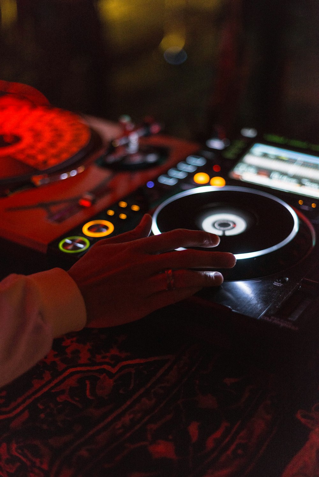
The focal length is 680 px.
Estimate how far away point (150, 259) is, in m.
0.740
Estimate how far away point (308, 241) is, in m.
0.815
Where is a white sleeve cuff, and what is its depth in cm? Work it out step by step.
Location: (59, 301)
Opposite edges: (44, 271), (75, 330)
Size in pixels = sqrt((75 - 44)^2 + (330 - 271)^2) = 67 px
Actual size ≈ 7.1 cm
Distance from the camera = focal length * actual size / size in pixels = 680 * 7.1 / 67 = 72.1 cm
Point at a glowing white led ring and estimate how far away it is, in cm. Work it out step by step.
Location: (236, 189)
Opposite edges: (162, 202), (298, 228)
Size in pixels = sqrt((298 - 162)^2 + (228 - 202)^2) = 138 px
Actual size ≈ 17.1 cm
Distance from the camera = focal length * actual size / size in pixels = 680 * 17.1 / 138 = 84.3 cm
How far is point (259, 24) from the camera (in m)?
1.120
